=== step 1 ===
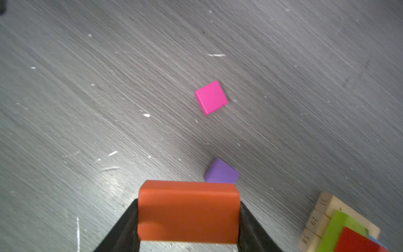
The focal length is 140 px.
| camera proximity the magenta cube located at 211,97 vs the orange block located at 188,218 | orange block |
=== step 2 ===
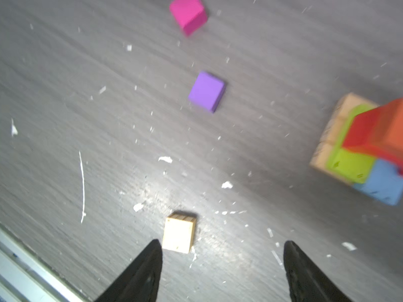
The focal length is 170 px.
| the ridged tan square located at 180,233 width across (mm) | 32 |
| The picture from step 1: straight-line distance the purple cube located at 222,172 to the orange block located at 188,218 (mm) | 86 |
